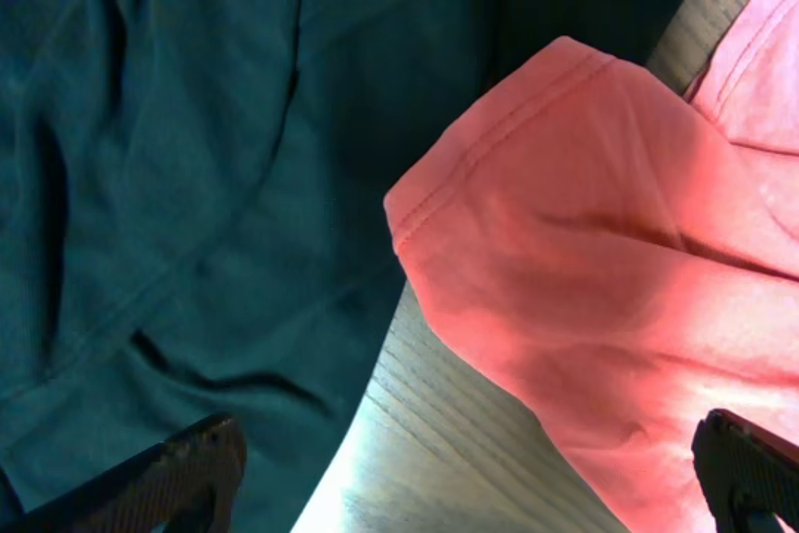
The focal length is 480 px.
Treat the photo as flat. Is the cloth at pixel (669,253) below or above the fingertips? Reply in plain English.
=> In the photo, the cloth at pixel (669,253) is above the fingertips.
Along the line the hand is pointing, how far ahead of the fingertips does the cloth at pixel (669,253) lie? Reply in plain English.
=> For the fingertips to be even with the cloth at pixel (669,253), the arm must advance 14.2 centimeters.
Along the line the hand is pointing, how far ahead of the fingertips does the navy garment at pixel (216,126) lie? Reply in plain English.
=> For the fingertips to be even with the navy garment at pixel (216,126), the arm must advance 11.2 centimeters.
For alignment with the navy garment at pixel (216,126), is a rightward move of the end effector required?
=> nope
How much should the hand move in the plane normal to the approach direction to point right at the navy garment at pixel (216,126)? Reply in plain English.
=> The alignment correction needed for the navy garment at pixel (216,126) in the gripper's frame is 9.5 centimeters to the left and 4.1 centimeters up.
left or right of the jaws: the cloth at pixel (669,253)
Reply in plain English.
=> Horizontally, the cloth at pixel (669,253) is offset from the gripper to the right.
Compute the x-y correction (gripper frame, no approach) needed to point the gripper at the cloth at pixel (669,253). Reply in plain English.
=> In gripper coordinates, pointing the fingers straight at the cloth at pixel (669,253) calls for a shift of 9.6 centimeters to the right and 2.4 centimeters down.
